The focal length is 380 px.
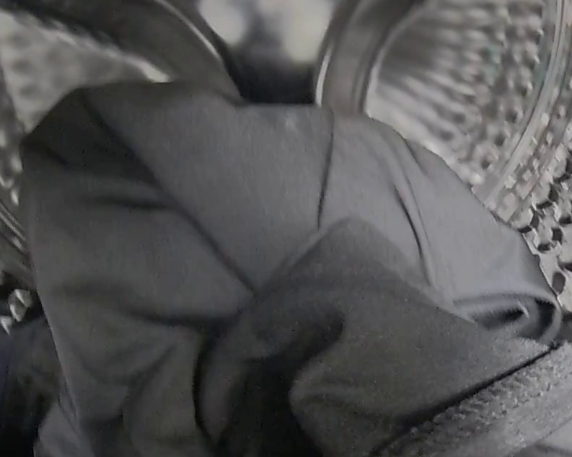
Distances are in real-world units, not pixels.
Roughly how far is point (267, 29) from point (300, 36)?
1.8 centimetres

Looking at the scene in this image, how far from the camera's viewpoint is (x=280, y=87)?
20.9 centimetres

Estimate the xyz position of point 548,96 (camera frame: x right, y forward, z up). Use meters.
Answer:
(0.211, 0.251, 0.114)

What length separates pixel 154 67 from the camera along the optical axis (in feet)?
0.676

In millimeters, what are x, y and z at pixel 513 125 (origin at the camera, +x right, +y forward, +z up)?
(189, 273, 91)

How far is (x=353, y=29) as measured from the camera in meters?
0.199

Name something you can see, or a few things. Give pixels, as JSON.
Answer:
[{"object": "dark grey cloth", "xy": [280, 305]}]

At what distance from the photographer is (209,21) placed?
0.626 ft

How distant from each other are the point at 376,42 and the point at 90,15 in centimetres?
16.5

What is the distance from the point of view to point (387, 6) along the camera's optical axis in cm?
19.6

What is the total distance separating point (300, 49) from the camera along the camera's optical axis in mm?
199

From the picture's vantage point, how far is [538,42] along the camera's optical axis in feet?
0.790

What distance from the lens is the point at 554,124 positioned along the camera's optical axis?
0.249 meters
